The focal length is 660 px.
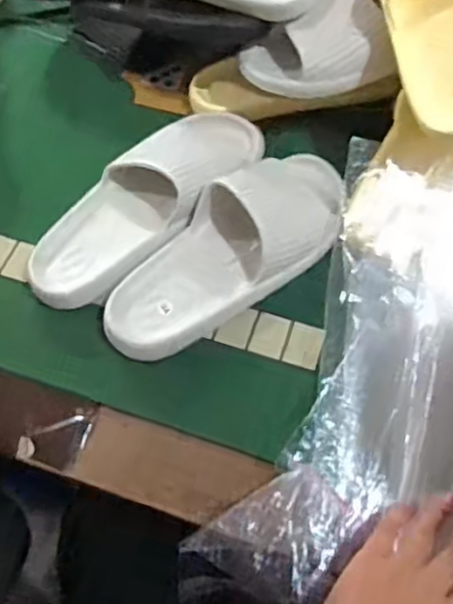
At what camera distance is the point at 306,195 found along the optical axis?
0.602 metres

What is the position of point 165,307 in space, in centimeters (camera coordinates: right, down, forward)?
(-5.3, 0.4, 58.0)

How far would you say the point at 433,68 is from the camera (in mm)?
541

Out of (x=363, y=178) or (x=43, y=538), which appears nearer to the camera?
(x=363, y=178)

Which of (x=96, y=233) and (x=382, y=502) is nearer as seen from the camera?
(x=382, y=502)

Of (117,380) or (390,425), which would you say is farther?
(117,380)

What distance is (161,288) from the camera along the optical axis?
58.7 centimetres

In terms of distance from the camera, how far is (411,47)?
547mm

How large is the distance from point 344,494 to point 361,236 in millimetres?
217

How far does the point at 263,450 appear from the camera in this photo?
1.766 feet

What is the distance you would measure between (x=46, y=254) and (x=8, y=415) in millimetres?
149

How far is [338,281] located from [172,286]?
0.145 meters

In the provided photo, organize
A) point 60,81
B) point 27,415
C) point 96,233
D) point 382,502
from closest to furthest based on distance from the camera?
point 382,502 → point 27,415 → point 96,233 → point 60,81

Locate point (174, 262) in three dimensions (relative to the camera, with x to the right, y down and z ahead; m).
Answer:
(-0.047, -0.037, 0.598)

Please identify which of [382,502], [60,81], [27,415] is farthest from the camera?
[60,81]

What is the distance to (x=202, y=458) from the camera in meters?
0.546

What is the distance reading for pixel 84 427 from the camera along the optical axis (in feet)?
1.828

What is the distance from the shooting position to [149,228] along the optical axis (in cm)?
61.2

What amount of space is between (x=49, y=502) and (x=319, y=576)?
0.421m

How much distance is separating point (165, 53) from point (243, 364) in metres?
0.364

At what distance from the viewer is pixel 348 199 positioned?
600 mm

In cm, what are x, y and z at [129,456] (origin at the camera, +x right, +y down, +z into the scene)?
(-7.9, 12.5, 55.1)

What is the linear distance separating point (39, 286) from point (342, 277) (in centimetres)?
27.0
